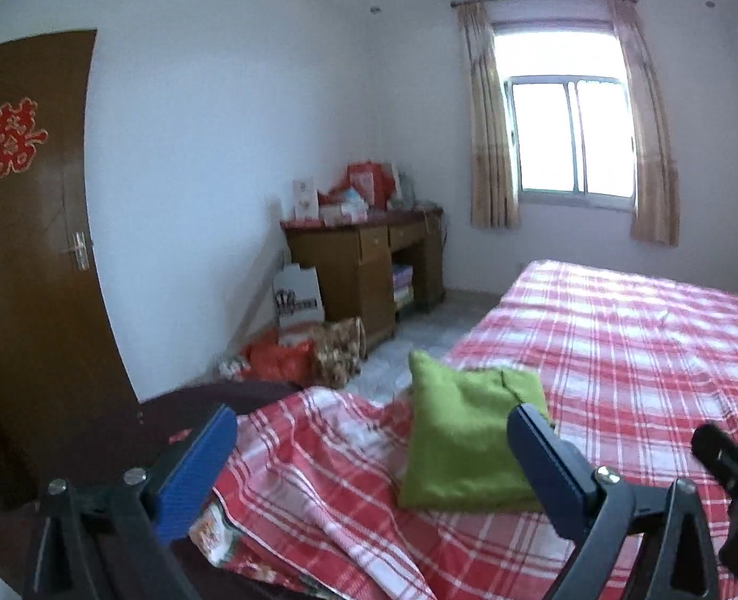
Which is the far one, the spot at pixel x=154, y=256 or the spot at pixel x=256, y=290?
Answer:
spot at pixel x=256, y=290
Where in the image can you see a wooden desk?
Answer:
x=363, y=270
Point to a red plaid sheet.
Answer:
x=644, y=355
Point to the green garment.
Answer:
x=464, y=440
